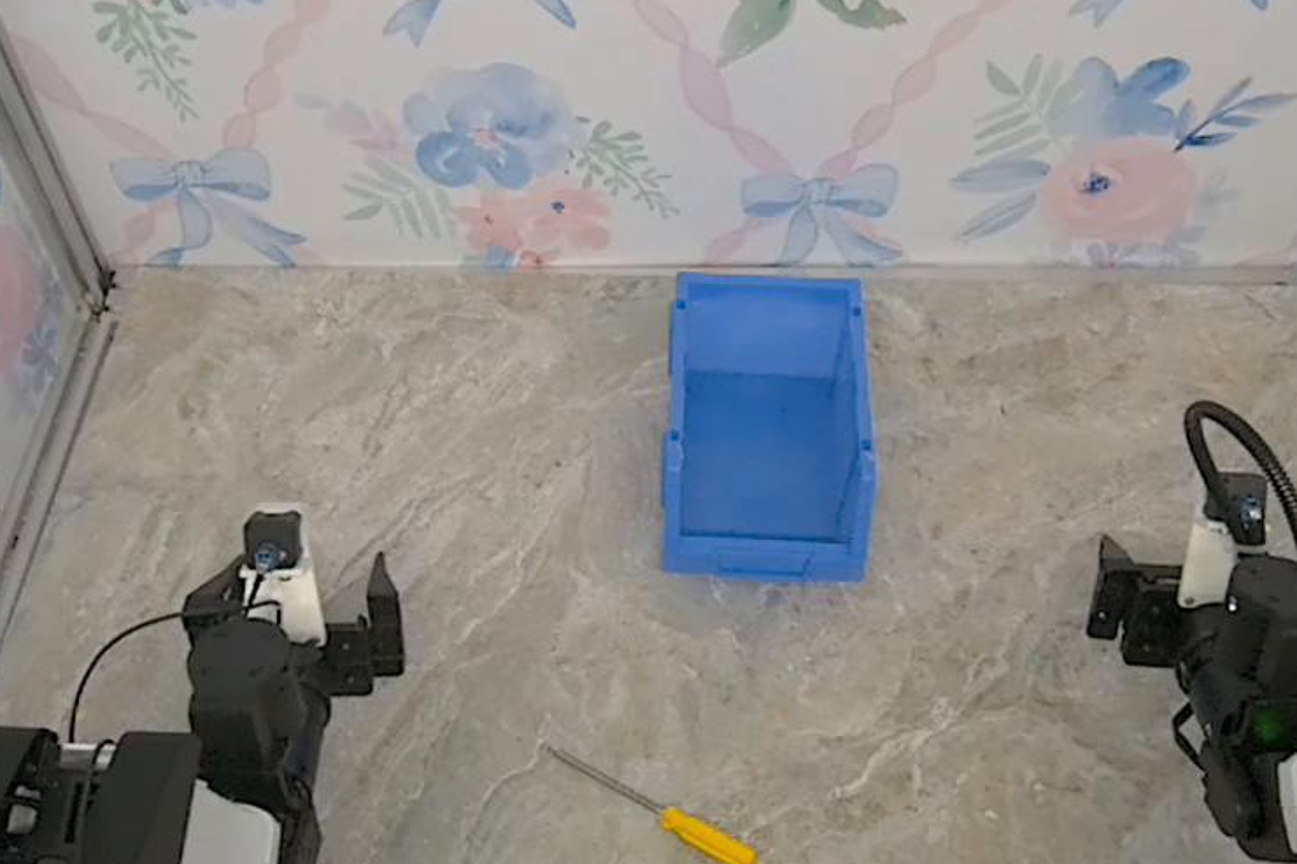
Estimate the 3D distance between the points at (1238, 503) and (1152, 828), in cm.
24.9
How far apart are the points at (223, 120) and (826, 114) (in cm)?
52.0
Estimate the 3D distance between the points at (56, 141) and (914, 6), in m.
0.741
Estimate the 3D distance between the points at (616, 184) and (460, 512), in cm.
33.7
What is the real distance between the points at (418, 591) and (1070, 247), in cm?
69.2
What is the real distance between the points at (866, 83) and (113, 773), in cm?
82.3
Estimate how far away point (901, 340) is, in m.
1.186
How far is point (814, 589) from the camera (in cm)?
101.8
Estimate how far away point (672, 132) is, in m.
1.143
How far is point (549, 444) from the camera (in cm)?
111.0
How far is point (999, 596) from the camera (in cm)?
101.7
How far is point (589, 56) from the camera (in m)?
1.083
